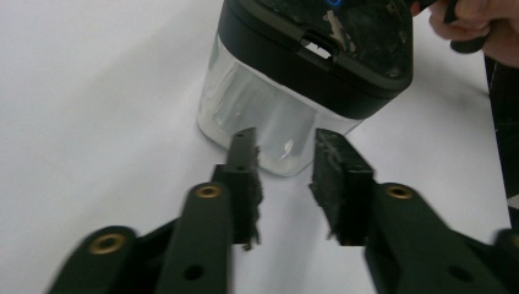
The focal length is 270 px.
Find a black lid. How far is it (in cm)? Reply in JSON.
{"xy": [351, 81], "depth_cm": 8.6}
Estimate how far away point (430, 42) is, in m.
0.31
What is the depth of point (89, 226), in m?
0.11
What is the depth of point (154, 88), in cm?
15.7
